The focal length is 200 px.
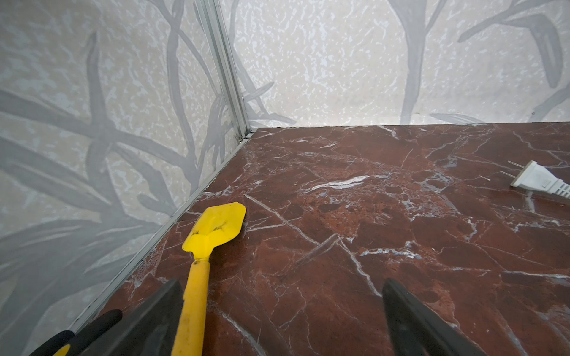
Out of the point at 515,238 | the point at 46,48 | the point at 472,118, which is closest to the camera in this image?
the point at 515,238

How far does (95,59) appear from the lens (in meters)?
0.26

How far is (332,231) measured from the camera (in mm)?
232

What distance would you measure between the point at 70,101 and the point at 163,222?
0.670ft

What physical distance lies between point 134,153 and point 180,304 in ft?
0.97

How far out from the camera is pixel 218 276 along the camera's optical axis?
21.2cm

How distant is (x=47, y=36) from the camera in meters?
0.22

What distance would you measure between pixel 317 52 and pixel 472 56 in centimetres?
26.8

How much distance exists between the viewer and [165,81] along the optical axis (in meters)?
0.35

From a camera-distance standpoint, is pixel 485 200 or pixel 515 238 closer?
pixel 515 238

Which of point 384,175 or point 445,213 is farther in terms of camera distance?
point 384,175

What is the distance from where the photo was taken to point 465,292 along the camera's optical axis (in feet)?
0.54

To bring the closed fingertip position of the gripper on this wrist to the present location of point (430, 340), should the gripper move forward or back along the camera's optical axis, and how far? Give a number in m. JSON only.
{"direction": "back", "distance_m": 0.029}

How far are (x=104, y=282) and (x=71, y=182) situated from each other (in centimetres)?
13.8

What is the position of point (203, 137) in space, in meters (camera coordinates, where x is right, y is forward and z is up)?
(-0.177, 0.440, 0.081)

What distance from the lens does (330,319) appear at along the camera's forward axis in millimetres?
166

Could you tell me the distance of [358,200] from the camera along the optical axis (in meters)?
0.26

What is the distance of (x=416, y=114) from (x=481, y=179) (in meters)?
0.20

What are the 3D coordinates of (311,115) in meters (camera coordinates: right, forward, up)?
(0.068, 0.489, 0.141)

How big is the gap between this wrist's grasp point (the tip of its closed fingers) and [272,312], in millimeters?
103

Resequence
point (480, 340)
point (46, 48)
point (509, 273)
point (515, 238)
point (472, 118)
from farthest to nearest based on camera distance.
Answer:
point (472, 118) > point (46, 48) > point (515, 238) > point (509, 273) > point (480, 340)

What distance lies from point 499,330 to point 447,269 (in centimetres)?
4.5

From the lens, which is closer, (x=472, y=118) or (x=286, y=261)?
(x=286, y=261)

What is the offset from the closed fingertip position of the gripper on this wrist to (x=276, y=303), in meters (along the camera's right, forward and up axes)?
(-0.006, 0.088, -0.057)

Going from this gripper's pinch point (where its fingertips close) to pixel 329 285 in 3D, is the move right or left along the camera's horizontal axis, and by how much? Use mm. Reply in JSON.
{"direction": "right", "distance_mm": 43}

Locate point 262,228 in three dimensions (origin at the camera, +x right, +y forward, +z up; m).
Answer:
(-0.026, 0.252, -0.060)

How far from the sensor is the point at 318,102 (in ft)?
1.53
